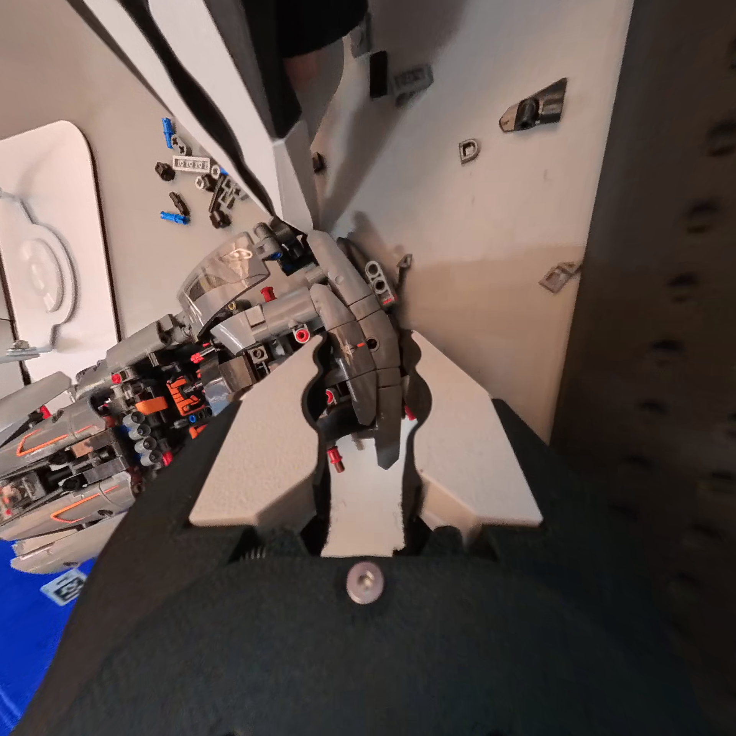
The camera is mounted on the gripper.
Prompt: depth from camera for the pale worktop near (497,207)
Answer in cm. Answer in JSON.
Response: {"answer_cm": 13.6}

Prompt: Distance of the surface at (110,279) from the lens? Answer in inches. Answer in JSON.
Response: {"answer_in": 10.0}

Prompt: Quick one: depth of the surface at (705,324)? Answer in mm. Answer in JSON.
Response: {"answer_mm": 102}

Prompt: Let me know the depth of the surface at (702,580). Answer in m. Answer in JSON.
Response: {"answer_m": 0.115}

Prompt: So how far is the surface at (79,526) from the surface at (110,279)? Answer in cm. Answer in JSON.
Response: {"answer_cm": 18.4}

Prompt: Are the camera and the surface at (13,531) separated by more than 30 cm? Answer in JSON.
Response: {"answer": false}

